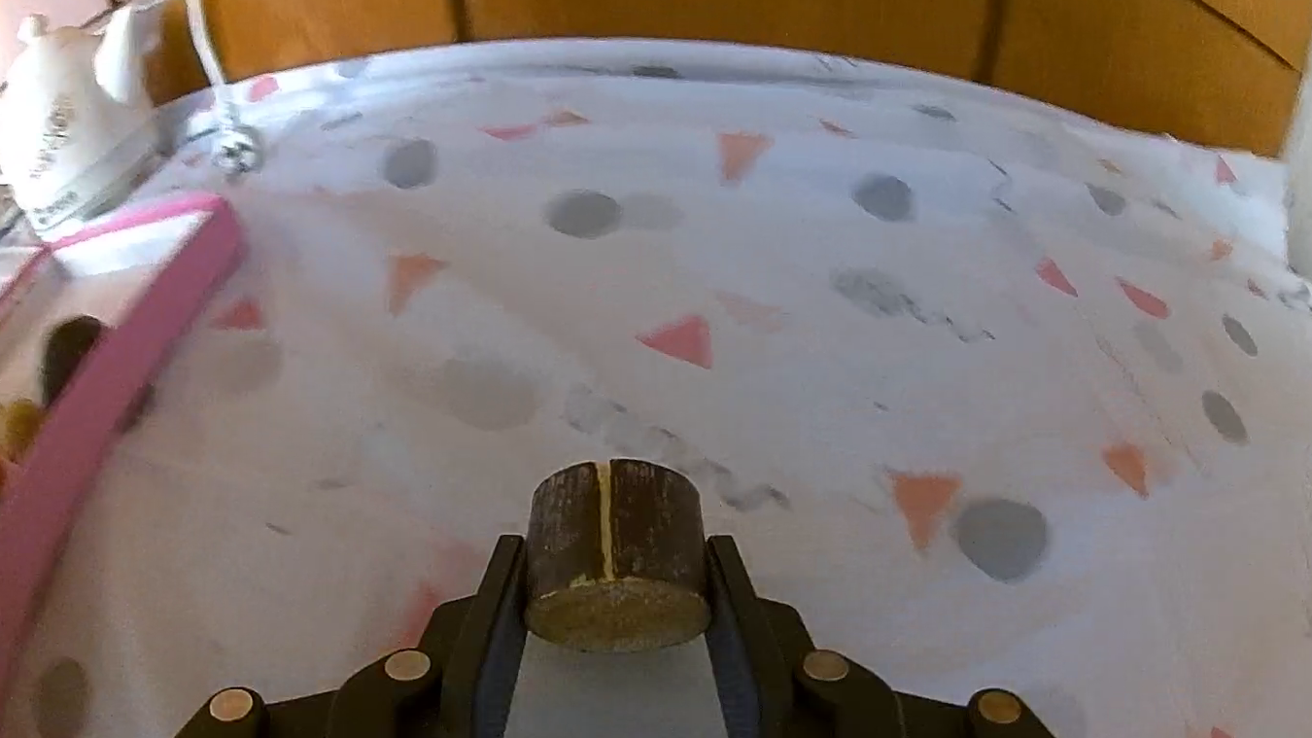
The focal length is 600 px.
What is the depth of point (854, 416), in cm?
17.1
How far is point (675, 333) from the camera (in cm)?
19.9
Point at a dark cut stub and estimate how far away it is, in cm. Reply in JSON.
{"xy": [618, 575], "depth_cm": 9.3}
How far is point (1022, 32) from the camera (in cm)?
29.2
